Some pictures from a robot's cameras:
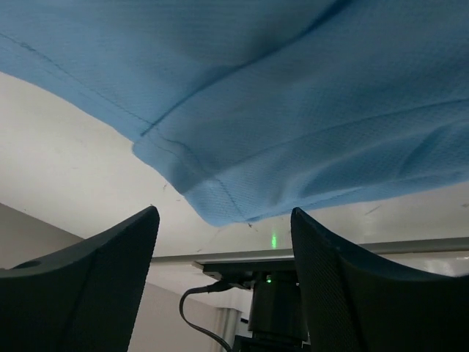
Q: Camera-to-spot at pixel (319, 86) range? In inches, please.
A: 4.4 inches.
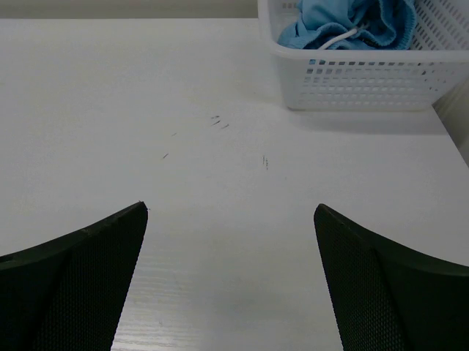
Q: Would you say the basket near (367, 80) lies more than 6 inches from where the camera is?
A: Yes.
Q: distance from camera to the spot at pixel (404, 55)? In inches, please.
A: 11.3 inches.
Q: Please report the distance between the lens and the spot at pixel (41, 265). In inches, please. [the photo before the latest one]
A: 2.8 inches.
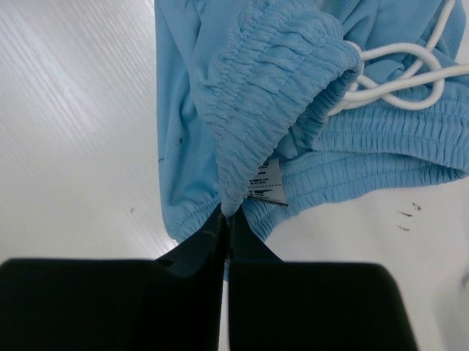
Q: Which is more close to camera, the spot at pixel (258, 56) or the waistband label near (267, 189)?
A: The spot at pixel (258, 56).
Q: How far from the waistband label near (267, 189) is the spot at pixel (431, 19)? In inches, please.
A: 6.7 inches.
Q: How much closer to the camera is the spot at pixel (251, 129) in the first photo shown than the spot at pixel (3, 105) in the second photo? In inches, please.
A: 10.0 inches.
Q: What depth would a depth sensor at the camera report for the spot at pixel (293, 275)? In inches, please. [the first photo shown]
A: 11.7 inches.
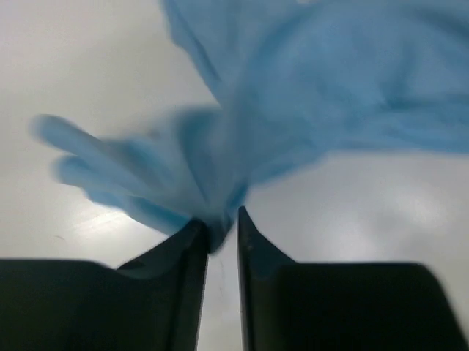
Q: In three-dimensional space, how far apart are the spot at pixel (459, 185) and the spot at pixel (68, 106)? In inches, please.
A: 21.0 inches.
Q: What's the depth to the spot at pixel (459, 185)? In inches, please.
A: 16.1 inches.
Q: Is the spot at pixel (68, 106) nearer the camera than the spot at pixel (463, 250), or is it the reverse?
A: The spot at pixel (68, 106).
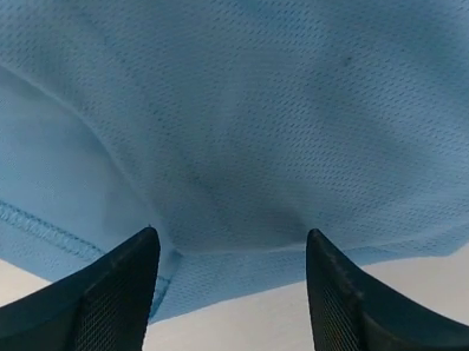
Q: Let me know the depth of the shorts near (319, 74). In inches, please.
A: 5.3 inches.
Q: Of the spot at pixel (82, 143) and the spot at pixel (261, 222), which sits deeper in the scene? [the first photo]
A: The spot at pixel (261, 222).
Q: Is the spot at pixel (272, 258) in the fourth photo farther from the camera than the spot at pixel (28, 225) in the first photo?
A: No.
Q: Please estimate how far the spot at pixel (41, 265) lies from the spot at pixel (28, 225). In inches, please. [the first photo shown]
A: 15.2 inches.
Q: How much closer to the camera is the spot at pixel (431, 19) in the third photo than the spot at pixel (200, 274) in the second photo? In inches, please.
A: 1.9 inches.
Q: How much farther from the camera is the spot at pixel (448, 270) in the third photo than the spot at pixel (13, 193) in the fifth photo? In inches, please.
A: 4.9 inches.
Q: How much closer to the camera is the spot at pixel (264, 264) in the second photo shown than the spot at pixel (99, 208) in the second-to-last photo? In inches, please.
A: 3.5 inches.
